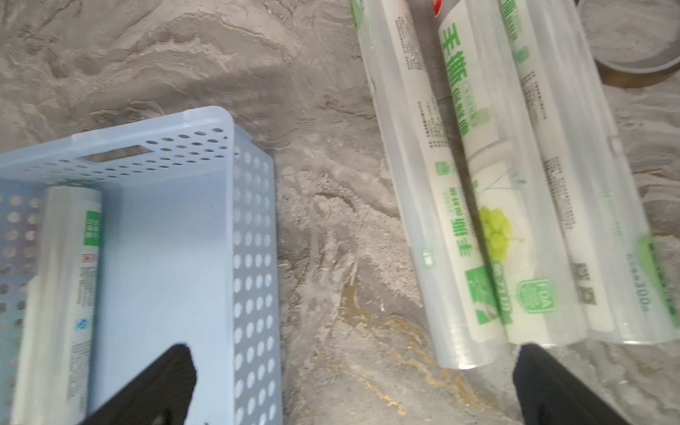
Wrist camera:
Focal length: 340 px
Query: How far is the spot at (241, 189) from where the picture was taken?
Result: 25 centimeters
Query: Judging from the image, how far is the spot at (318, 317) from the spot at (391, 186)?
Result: 12 centimeters
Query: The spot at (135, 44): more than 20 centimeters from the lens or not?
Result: yep
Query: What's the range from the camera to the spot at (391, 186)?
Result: 29 centimeters
